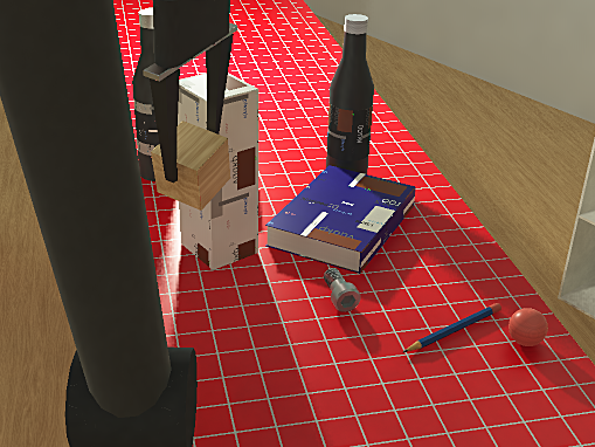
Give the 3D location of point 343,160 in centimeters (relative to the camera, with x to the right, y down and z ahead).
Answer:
(6.3, -8.6, 116.7)

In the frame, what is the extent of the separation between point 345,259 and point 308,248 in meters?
0.049

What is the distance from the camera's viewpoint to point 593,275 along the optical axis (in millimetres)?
2397

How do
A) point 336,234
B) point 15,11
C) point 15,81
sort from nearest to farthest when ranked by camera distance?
point 15,11 → point 15,81 → point 336,234

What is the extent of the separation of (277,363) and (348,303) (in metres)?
0.122

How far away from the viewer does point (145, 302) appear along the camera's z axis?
0.447m

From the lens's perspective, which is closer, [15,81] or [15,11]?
[15,11]

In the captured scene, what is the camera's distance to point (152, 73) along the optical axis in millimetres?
718

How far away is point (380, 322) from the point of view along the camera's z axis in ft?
3.012

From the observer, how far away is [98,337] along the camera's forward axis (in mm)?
450

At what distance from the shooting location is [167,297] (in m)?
0.946

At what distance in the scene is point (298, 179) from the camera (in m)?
1.201

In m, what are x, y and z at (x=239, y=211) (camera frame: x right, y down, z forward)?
(-0.068, -0.014, 0.982)

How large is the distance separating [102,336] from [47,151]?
134mm

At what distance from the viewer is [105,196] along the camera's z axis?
1.235 ft

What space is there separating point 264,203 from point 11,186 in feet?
6.200
